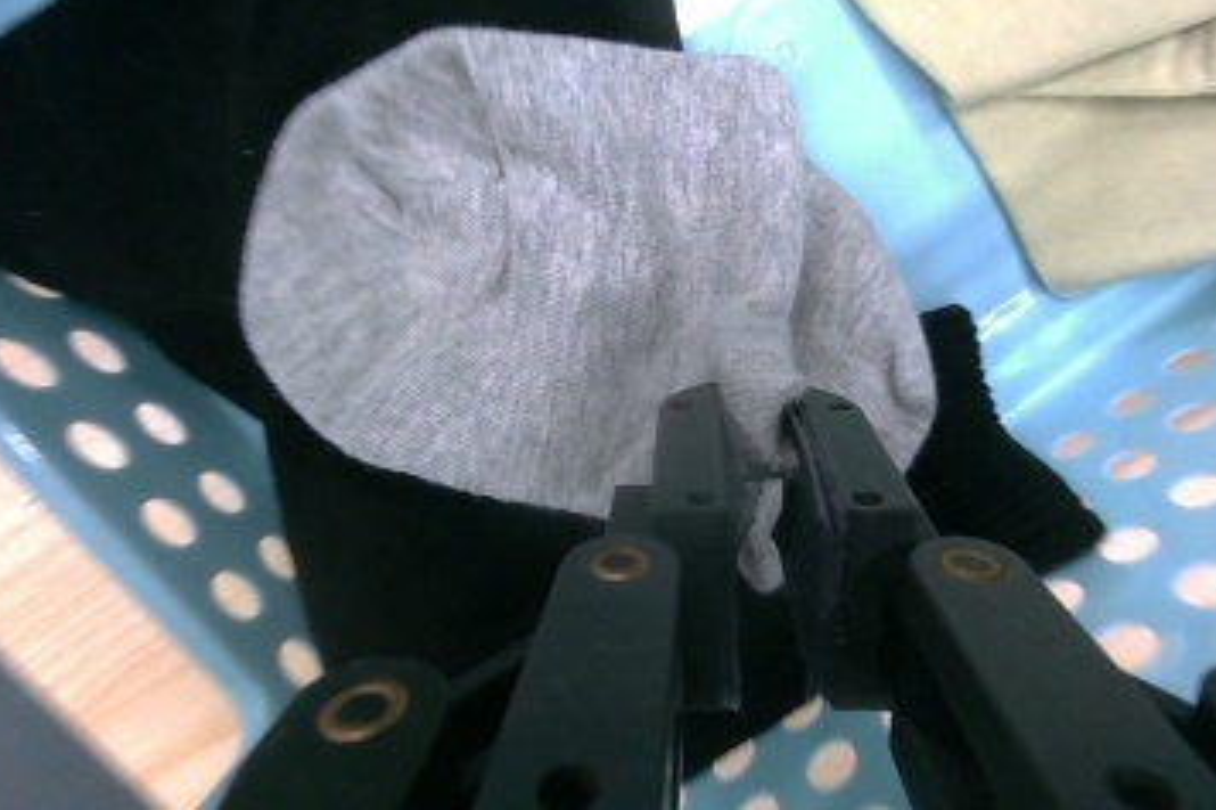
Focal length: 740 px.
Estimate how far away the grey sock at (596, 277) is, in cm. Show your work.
True span ≈ 10.9 cm
Endpoints: (251, 236), (912, 316)
Span in pixels = sqrt((912 - 251)^2 + (316 - 236)^2) = 666 px
Distance from the camera = focal length * true span / span in pixels = 740 * 10.9 / 666 = 12.1 cm
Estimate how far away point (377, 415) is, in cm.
10.8
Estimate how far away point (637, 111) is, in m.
0.116
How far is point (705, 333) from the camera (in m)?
0.123
